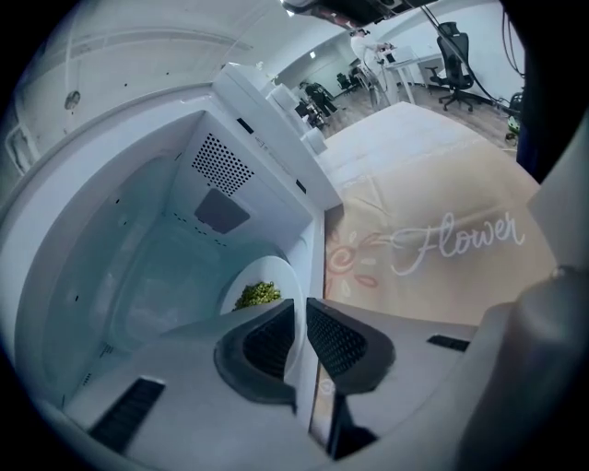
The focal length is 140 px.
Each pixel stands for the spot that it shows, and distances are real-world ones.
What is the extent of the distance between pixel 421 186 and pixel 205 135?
277 mm

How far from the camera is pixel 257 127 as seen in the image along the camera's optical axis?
131mm

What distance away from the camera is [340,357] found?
0.215 ft

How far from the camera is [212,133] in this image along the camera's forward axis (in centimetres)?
10.7

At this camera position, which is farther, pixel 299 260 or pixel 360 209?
pixel 360 209

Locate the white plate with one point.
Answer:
(269, 274)

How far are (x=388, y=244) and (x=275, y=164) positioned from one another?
0.17 meters

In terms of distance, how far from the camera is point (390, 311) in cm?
11.4

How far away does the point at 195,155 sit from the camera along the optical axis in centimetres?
12.7

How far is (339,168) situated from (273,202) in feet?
0.74

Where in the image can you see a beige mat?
(442, 248)

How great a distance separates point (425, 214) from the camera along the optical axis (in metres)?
0.13

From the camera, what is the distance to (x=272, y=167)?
0.14 metres

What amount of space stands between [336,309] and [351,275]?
0.09m

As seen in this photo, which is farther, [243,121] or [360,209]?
[360,209]

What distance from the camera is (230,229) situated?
0.797 ft

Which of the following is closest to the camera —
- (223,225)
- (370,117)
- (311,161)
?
(311,161)

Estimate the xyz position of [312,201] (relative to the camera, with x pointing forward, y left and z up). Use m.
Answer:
(0.202, -0.027, 0.051)

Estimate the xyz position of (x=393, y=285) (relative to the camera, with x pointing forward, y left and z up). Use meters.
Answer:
(0.125, -0.104, -0.054)
